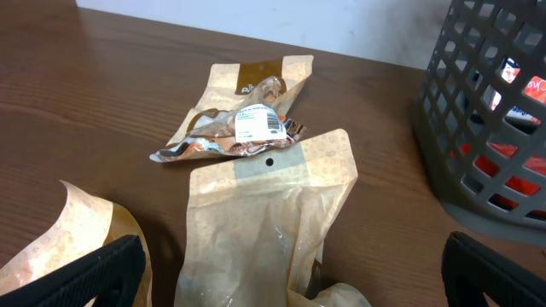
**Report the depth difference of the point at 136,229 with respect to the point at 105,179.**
-8.7 centimetres

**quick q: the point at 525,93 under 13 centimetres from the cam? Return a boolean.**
false

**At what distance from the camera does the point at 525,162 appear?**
19.5 centimetres

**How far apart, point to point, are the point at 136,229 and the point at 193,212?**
6.3 centimetres

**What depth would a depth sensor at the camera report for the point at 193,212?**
23.8 centimetres

